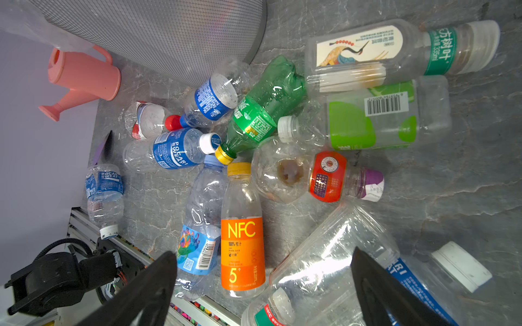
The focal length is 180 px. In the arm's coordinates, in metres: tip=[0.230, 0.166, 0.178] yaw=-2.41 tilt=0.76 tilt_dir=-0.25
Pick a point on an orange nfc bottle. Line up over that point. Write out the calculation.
Orange nfc bottle: at (243, 276)
Where the gripper would land: (320, 214)
Offset right in the image ≈ -0.083 m
Offset up in the image ≈ -0.065 m
Image right, in the arm's axes = (cos(yaw), sin(yaw)) = (cos(-2.41), sin(-2.41)) = (-0.744, -0.668)
Image up, in the arm's axes = (-sin(yaw), cos(yaw)) = (0.668, -0.744)
Move = offset right × image right + offset up × image up = -0.083 × (-0.744, -0.668) + (-0.065) × (0.668, -0.744) = (0.018, 0.104) m
New position = tip + move = (0.230, 0.166) + (0.018, 0.104) = (0.248, 0.270) m
Distance to move = √(0.018² + 0.104²) = 0.106 m
Lined up to begin with (within 0.02 m)? 0.106 ≥ 0.02, so no
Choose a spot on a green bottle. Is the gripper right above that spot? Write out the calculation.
Green bottle: at (278, 92)
Where the gripper would land: (320, 214)
Offset right in the image ≈ -0.036 m
Offset up in the image ≈ 0.145 m
Image right, in the arm's axes = (cos(yaw), sin(yaw)) = (cos(-2.41), sin(-2.41)) = (-0.744, -0.668)
Image up, in the arm's axes = (-sin(yaw), cos(yaw)) = (0.668, -0.744)
Move = offset right × image right + offset up × image up = -0.036 × (-0.744, -0.668) + 0.145 × (0.668, -0.744) = (0.124, -0.084) m
New position = tip + move = (0.230, 0.166) + (0.124, -0.084) = (0.354, 0.082) m
Distance to move = √(0.124² + (-0.084)²) = 0.150 m
Lined up (within 0.02 m)? 0.150 ≥ 0.02, so no
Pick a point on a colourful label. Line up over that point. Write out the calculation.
Colourful label: at (242, 232)
Where the gripper would land: (320, 214)
Offset right in the image ≈ -0.088 m
Offset up in the image ≈ -0.018 m
Image right, in the arm's axes = (cos(yaw), sin(yaw)) = (cos(-2.41), sin(-2.41)) = (-0.744, -0.668)
Image up, in the arm's axes = (-sin(yaw), cos(yaw)) = (0.668, -0.744)
Move = offset right × image right + offset up × image up = -0.088 × (-0.744, -0.668) + (-0.018) × (0.668, -0.744) = (0.053, 0.072) m
New position = tip + move = (0.230, 0.166) + (0.053, 0.072) = (0.283, 0.238) m
Distance to move = √(0.053² + 0.072²) = 0.089 m
Lined up to begin with (within 0.02 m)? 0.089 ≥ 0.02, so no
